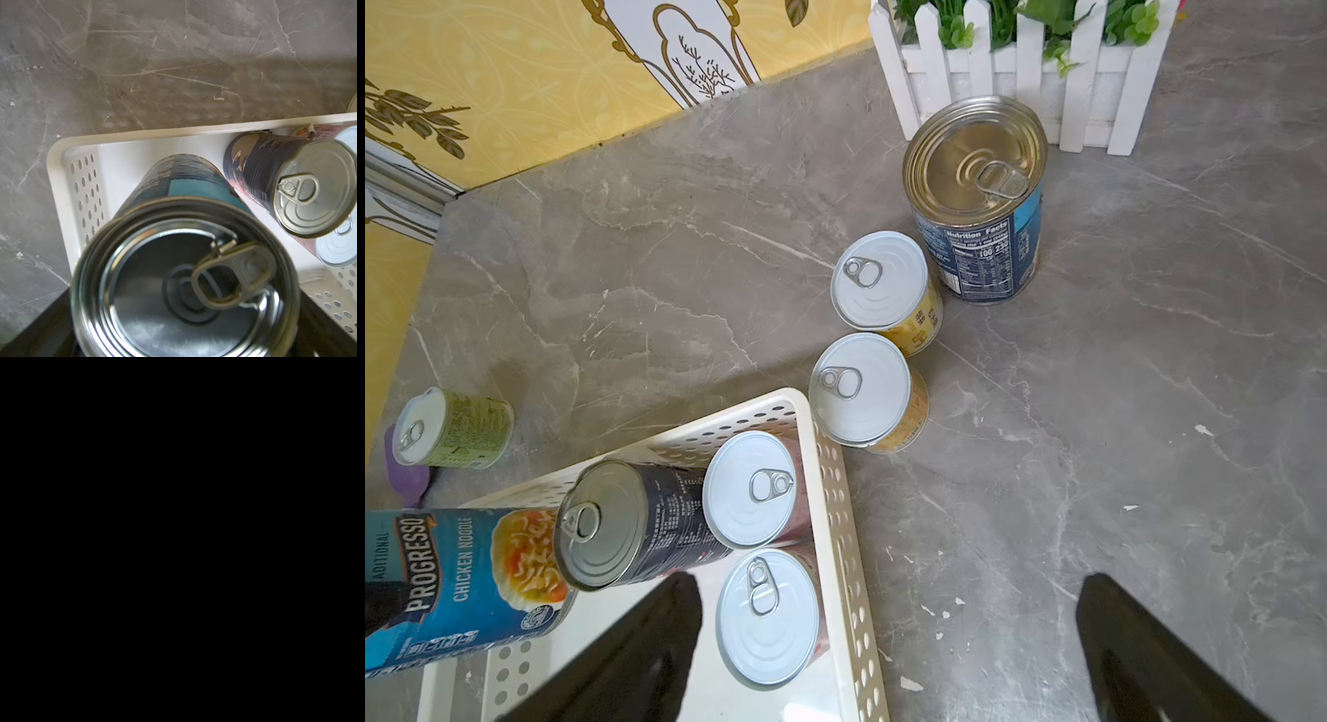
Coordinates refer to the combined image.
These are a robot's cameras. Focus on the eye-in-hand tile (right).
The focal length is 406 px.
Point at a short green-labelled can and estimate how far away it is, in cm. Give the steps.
Location: (473, 431)
Endpoints: (451, 467), (454, 392)
Apparent span = sqrt((454 - 451)**2 + (467 - 392)**2) = 75 px
Physical span ~ 7.4 cm
Distance = focal length * physical span / apparent span = 406 * 7.4 / 75 = 40.1 cm
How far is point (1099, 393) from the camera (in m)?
0.295
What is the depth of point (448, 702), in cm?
31.5
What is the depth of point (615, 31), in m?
0.465
